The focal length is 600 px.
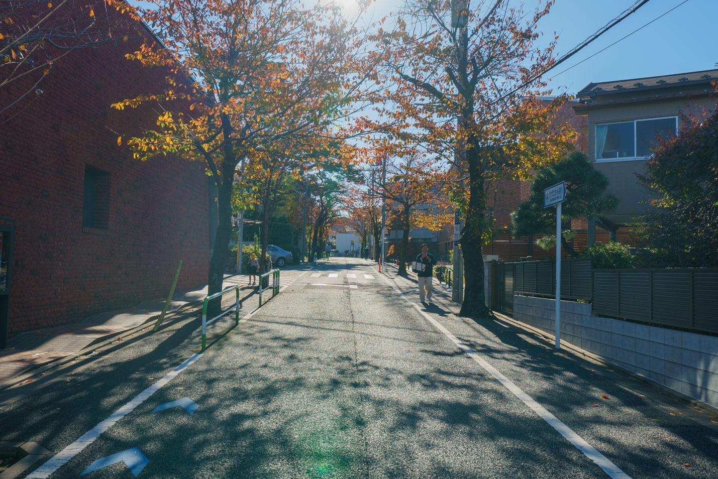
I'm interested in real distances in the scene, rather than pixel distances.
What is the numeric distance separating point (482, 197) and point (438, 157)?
6.10 feet

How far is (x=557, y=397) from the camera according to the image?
744 centimetres

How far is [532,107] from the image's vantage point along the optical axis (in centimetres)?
1660

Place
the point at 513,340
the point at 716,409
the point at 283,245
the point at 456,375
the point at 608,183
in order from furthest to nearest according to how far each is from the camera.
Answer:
the point at 283,245, the point at 608,183, the point at 513,340, the point at 456,375, the point at 716,409

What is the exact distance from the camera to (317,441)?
5.31 meters

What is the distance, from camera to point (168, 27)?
1419 cm

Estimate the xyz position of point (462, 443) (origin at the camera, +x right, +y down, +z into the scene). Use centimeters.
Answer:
(92, 182, 541)

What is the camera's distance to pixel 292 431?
5565mm

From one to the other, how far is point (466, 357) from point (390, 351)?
128 centimetres

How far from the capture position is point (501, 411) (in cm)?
662

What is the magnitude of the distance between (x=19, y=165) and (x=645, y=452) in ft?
35.2

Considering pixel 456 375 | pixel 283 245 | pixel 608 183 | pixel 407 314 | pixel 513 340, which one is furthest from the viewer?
pixel 283 245

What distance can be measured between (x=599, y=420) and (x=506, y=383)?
175 cm

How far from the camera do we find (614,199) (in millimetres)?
19019

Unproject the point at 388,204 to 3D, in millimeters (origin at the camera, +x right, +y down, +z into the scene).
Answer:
(2364, -2873, 48437)

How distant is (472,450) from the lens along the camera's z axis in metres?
5.22

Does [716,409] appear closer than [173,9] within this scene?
Yes

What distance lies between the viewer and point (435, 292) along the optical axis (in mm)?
26488

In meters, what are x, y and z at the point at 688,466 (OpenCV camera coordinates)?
(2.73, 1.88, 5.08)

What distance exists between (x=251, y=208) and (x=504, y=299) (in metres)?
11.7

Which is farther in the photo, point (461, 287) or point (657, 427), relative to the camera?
point (461, 287)

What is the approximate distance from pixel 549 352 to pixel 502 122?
25.1 feet

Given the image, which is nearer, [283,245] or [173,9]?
[173,9]
